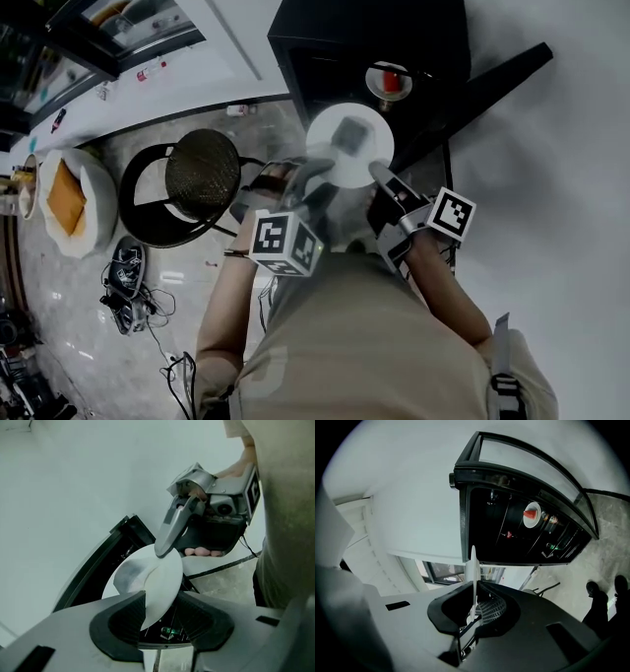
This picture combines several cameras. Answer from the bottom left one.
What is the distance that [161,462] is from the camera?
0.46m

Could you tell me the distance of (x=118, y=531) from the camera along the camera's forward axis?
317 mm

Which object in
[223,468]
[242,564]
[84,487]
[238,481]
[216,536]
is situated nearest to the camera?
[238,481]

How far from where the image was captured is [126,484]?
1.806ft

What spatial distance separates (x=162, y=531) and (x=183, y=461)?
0.57 metres

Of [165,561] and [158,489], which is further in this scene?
[158,489]

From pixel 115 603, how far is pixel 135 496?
0.67 metres

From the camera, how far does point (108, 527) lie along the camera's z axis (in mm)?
752

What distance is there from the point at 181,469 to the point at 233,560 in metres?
0.93

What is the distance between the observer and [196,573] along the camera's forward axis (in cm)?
104.4

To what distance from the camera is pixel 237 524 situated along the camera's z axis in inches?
4.07

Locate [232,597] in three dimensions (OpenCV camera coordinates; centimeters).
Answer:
(75.8, 53.0, 73.6)

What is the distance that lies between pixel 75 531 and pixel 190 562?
3.386 feet

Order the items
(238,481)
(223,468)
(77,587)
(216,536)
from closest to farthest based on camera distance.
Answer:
1. (238,481)
2. (216,536)
3. (77,587)
4. (223,468)

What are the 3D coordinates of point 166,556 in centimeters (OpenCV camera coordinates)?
(1.5, 1.6, 14.5)

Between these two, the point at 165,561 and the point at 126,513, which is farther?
the point at 126,513

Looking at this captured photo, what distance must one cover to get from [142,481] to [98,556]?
21.06 inches

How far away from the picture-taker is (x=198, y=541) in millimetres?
139

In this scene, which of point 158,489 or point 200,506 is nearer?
point 200,506

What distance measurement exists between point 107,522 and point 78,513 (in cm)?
23.9

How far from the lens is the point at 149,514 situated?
66.8 centimetres

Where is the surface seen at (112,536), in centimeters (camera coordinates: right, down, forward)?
(-15.0, -3.0, 29.8)

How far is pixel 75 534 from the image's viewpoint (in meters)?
0.51
